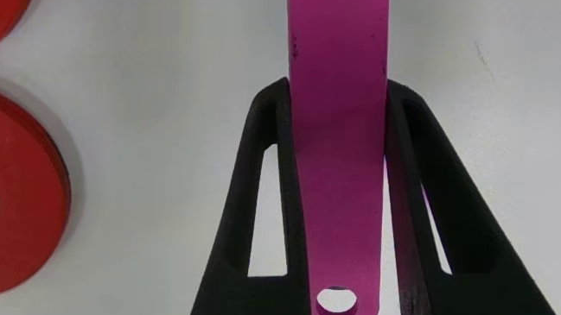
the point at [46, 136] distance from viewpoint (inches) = 6.7
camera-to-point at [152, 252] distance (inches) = 7.5
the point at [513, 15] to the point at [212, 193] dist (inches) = 4.3
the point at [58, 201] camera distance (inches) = 6.8
